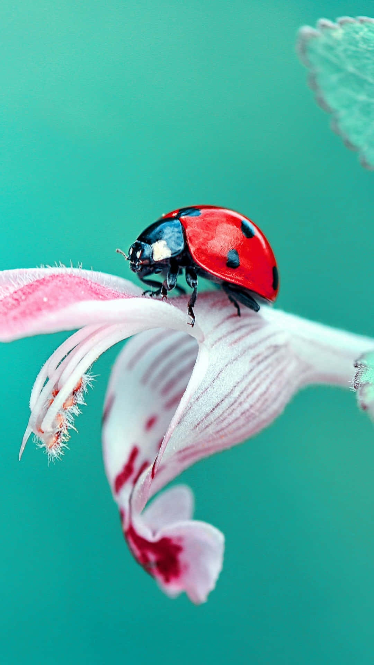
Operator: The curved petal located at (x=136, y=455) is how far from the ladybug located at (x=207, y=255)? Answer in a sentence.
Robot: It comes to 0.010 meters.
